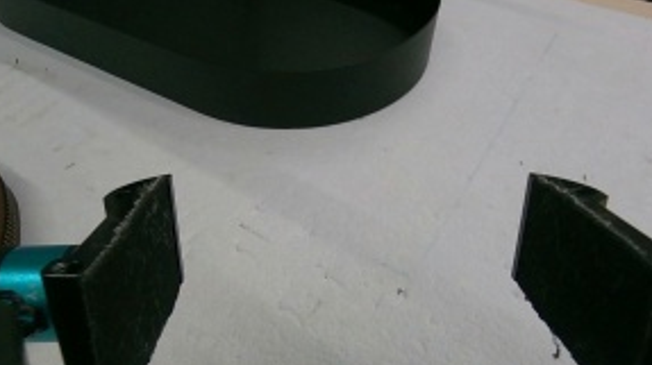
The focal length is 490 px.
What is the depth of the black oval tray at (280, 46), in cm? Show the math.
Physical size ≈ 20.5 cm
Edge pixels: (46, 44), (430, 44)
Size in pixels = 430 − 46 = 384 px
Distance = focal length × physical size ÷ size in pixels = 490 × 20.5 ÷ 384 = 26.2 cm
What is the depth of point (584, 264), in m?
0.087
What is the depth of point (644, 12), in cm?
29.7
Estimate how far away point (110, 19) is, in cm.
29.5
